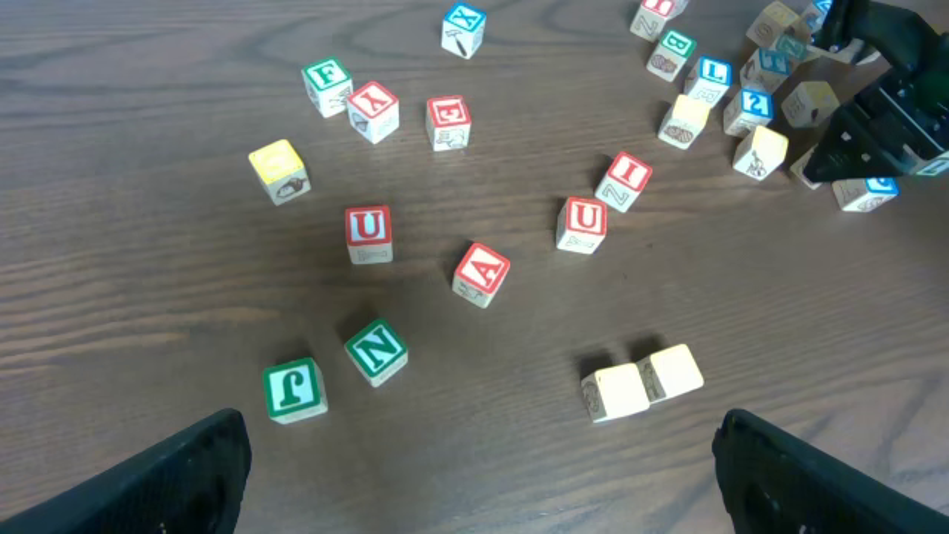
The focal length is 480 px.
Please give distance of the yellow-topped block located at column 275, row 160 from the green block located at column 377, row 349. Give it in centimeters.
Going straight from the yellow-topped block located at column 275, row 160 to the green block located at column 377, row 349 covers 15.9 cm.
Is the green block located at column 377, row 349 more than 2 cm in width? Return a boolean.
true
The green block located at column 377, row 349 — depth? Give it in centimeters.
The green block located at column 377, row 349 has a depth from the camera of 30.0 cm.
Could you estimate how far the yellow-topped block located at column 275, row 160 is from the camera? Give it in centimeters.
In camera coordinates, the yellow-topped block located at column 275, row 160 has a depth of 34.5 cm.
